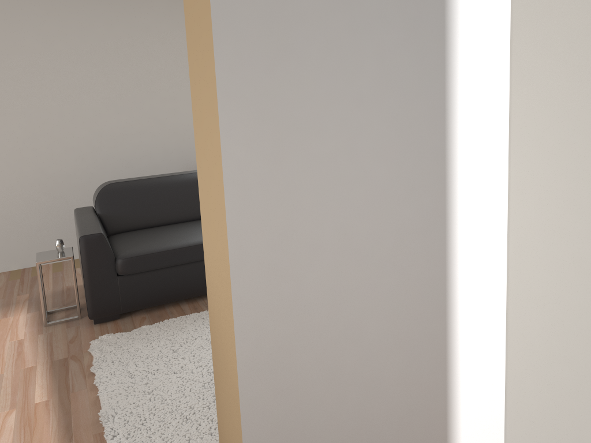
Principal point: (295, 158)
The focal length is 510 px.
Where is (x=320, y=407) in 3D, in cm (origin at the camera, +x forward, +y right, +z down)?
(143, 7, 70)

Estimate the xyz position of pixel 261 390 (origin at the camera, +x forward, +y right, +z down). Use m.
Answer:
(1.35, -0.09, 0.62)

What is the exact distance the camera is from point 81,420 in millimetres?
2493

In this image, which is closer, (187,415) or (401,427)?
(401,427)

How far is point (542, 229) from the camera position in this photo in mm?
543

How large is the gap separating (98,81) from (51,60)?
43cm

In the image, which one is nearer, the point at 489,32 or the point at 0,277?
the point at 489,32

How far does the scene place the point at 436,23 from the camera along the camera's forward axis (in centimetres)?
145

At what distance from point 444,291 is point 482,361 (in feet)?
1.09

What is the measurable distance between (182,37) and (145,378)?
335 centimetres

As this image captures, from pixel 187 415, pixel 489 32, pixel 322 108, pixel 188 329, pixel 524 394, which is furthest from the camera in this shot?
pixel 188 329

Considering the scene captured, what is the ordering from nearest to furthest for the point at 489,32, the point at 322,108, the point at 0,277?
1. the point at 322,108
2. the point at 489,32
3. the point at 0,277

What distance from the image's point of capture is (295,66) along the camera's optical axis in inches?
50.3

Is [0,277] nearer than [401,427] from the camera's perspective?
No

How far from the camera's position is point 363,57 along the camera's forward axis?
136cm

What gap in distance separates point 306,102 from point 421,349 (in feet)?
2.83

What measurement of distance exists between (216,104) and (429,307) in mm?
913

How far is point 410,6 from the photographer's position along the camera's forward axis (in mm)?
1404

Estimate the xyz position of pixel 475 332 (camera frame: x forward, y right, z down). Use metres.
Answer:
(1.67, 0.59, 0.57)

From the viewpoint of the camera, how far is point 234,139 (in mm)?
1230

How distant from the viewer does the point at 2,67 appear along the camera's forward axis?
444 centimetres

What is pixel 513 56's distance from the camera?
551 millimetres

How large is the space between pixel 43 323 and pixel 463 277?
3109 millimetres
